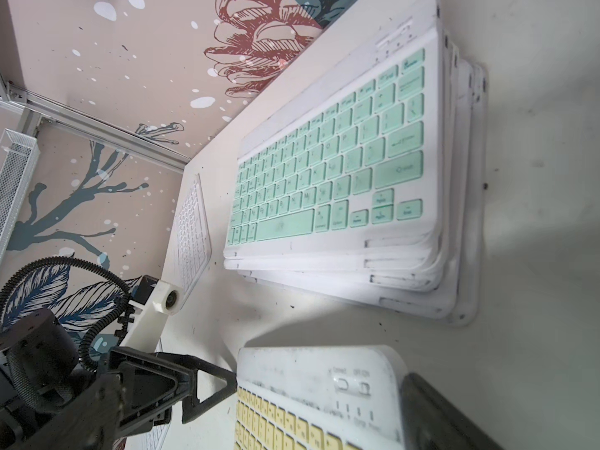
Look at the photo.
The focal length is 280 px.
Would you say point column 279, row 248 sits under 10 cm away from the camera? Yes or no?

No

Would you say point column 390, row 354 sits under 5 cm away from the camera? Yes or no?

No

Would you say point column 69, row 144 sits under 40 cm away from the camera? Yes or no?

No

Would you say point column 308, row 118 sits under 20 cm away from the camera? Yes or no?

No

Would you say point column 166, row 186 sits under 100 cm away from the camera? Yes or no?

Yes

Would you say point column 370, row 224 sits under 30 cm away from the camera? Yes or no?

Yes

